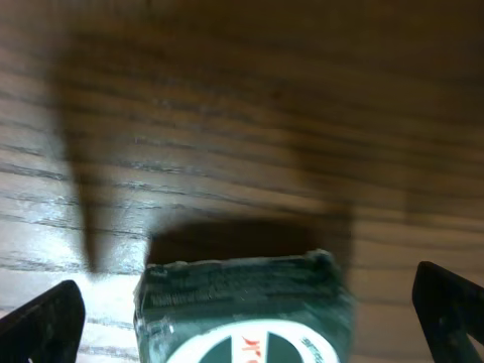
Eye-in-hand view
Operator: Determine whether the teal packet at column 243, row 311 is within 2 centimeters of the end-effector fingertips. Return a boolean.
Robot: true
